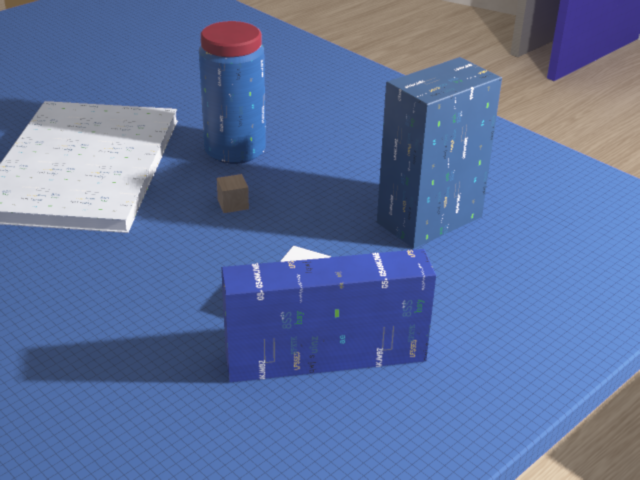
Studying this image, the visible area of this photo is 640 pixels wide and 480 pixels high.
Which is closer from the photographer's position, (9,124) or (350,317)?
(350,317)

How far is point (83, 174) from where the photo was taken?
1.009 meters

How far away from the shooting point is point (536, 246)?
945 mm

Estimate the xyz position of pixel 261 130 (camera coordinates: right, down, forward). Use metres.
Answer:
(-0.066, -0.123, 1.055)

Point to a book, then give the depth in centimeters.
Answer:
(83, 166), 102.2 centimeters

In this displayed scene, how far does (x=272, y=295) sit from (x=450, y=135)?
0.862 feet

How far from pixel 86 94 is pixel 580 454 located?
4.257ft

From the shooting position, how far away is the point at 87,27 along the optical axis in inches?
53.90

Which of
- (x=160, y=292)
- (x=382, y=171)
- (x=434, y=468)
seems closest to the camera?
(x=434, y=468)

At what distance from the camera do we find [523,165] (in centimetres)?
107.4

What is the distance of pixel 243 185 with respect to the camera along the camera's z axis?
977mm

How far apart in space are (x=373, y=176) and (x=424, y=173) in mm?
164

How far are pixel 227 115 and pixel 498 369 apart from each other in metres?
0.416

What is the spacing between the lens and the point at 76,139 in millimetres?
1070

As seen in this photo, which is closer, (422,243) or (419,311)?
(419,311)

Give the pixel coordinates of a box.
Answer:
(327, 314)

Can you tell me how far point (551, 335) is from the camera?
83.5 cm

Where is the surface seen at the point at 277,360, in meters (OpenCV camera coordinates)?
(-0.035, 0.099, 0.773)

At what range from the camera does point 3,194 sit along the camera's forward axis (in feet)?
3.195
